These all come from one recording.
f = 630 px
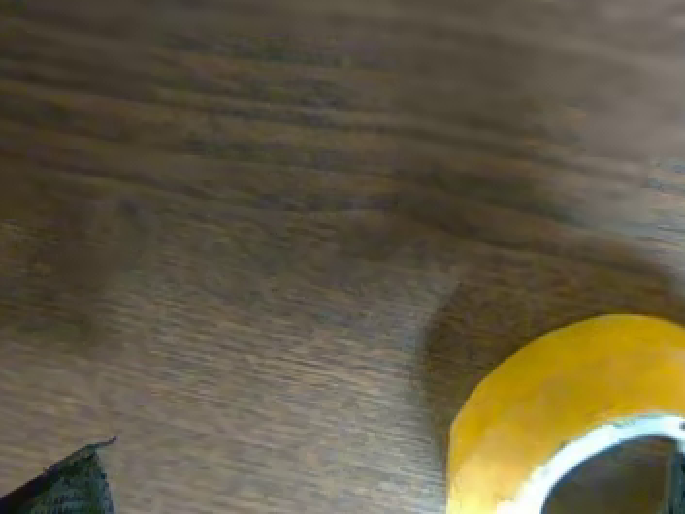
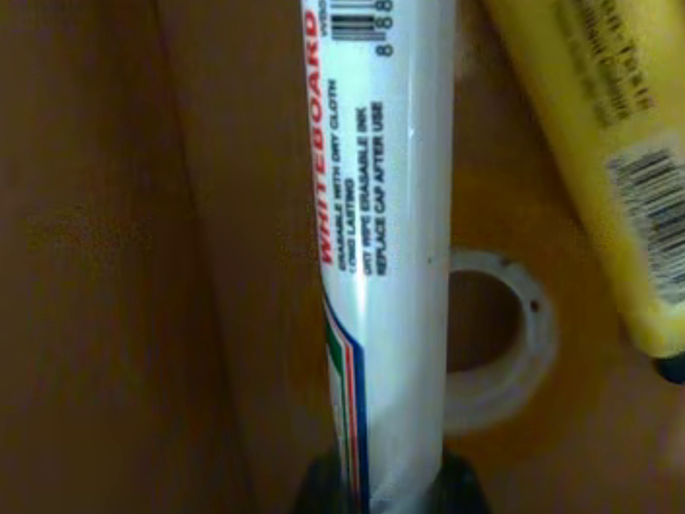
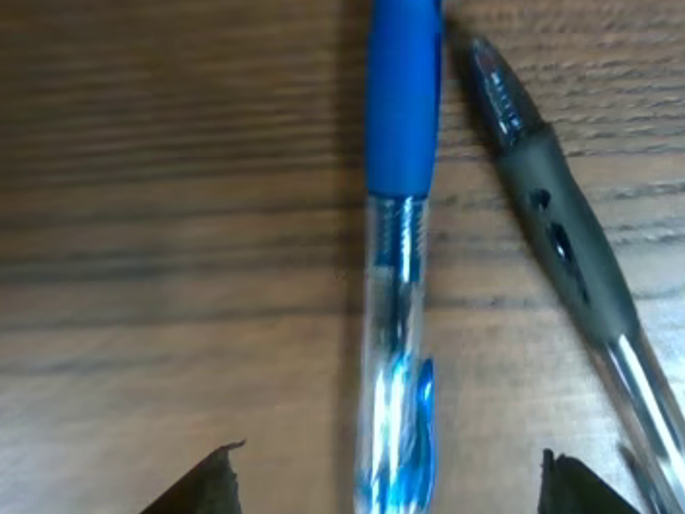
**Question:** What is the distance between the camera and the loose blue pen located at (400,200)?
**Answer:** Approximately 10.6 cm.

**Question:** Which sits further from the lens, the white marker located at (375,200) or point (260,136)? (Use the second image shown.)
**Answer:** Point (260,136).

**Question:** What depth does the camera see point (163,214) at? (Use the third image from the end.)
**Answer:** Approximately 11.7 cm.

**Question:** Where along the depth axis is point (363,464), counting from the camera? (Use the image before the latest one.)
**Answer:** Approximately 7.7 cm.

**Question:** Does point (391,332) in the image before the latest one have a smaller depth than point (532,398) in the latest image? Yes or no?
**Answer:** Yes.

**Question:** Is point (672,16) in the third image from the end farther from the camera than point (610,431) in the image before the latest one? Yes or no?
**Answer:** No.

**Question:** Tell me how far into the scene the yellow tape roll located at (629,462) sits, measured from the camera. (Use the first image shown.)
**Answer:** Approximately 11.1 cm.

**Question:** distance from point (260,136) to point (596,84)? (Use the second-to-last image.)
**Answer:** Approximately 6.0 cm.

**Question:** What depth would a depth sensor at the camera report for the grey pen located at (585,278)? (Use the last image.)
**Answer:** Approximately 10.9 cm.

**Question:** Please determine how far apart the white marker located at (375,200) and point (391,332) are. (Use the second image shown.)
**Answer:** Approximately 1.5 cm.

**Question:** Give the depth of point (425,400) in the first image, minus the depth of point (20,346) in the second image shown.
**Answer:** 3.7 cm.

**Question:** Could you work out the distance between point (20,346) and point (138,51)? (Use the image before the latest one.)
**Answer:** Approximately 5.6 cm.

